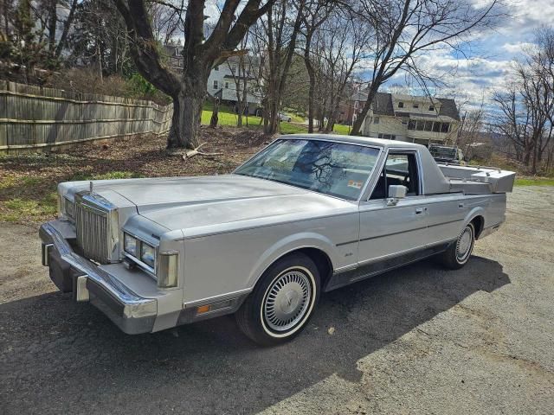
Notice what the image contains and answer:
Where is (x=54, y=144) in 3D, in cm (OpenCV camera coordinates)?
(-630, -177, 1162)

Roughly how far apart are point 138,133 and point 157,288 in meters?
17.3

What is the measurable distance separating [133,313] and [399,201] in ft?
9.51

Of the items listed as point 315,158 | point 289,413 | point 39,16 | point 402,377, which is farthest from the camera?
point 39,16

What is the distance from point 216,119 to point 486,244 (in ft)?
83.3

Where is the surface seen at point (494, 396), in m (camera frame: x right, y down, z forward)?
(1.62, 1.40, 3.05)

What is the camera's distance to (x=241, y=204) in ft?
10.9

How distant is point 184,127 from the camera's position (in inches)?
513

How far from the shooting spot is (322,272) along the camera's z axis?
3730 millimetres

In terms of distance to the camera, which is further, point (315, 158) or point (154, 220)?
point (315, 158)

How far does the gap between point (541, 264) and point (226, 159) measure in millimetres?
9640

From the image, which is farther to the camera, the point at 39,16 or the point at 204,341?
the point at 39,16

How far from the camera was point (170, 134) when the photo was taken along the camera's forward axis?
13.4 metres

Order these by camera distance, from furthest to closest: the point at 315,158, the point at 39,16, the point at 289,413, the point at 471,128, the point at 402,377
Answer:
1. the point at 471,128
2. the point at 39,16
3. the point at 315,158
4. the point at 402,377
5. the point at 289,413

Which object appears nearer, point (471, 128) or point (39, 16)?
point (39, 16)

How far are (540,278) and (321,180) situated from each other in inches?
154

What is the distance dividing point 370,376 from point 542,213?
1059 centimetres

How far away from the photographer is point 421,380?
3.16 meters

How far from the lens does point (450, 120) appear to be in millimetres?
58625

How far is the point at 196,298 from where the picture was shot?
2.75 m

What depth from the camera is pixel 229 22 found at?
1196 centimetres

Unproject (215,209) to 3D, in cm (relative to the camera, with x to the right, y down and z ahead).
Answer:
(-47, 2, 312)

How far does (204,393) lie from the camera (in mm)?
2730
